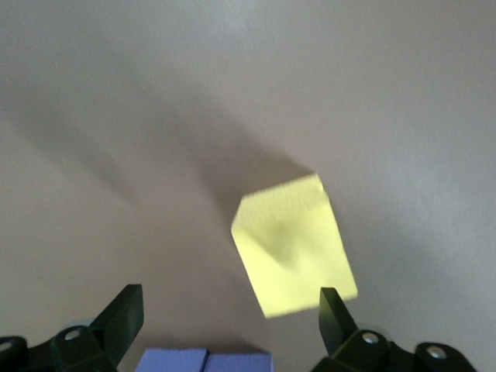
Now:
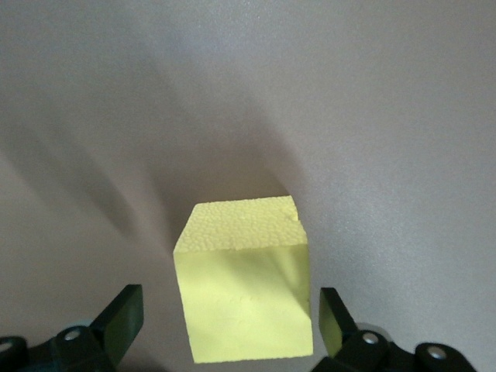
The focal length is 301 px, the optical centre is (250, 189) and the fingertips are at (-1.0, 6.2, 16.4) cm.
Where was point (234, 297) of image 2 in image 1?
[283, 256]
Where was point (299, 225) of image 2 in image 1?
[323, 195]
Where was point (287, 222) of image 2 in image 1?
[314, 195]
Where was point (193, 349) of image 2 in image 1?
[262, 304]
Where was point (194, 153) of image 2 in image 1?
[232, 158]
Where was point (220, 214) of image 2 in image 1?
[262, 201]
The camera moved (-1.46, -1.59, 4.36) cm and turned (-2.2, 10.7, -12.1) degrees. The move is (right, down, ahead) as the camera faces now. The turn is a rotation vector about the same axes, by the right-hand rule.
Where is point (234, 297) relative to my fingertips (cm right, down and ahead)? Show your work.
In image 1: (283, 256)
Lens distortion: small
With the camera's turn undone = (283, 256) rotated by (2.2, -10.7, 12.1) degrees = (213, 244)
Disparity in y = 244 - 297 = -53 px
Pixels from centre = 244 - 189 = 55 px
Depth = (focal length * move down - pixels from centre * move ahead) / disparity = (301 * (-1.59) - 55 * 4.36) / (-53) = (-478.59 - 239.8) / (-53) = -718.39 / (-53) = 13.6 cm
Right of the camera = (x - centre x) * depth / focal length = (234 - 250) * 13.6 / 301 = -0.7 cm
Down from the camera = (y - centre y) * depth / focal length = (297 - 189) * 13.6 / 301 = 4.9 cm
Offset = (right, down, depth) - fingertips = (-0.7, 4.9, 13.6) - (-1.0, 6.2, 16.4) = (0.3, -1.3, -2.8) cm
Between the fingers? maybe
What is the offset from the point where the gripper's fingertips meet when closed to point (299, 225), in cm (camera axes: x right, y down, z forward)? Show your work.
In image 1: (323, 195)
Lens distortion: small
With the camera's turn undone = (323, 195) rotated by (2.2, -10.7, 12.1) degrees = (264, 192)
Disparity in x = 264 - 299 = -35 px
Pixels from centre = 264 - 250 = 14 px
Depth = (focal length * move right - pixels from centre * move ahead) / disparity = (301 * (-1.46) - 14 * 4.36) / (-35) = (-439.46 - 61.04) / (-35) = -500.5 / (-35) = 14.3 cm
Right of the camera = (x - centre x) * depth / focal length = (299 - 250) * 14.3 / 301 = 2.3 cm
Down from the camera = (y - centre y) * depth / focal length = (225 - 189) * 14.3 / 301 = 1.7 cm
Offset = (right, down, depth) - fingertips = (2.3, 1.7, 14.3) - (-1.0, 6.2, 16.4) = (3.3, -4.5, -2.1) cm
Between the fingers? no
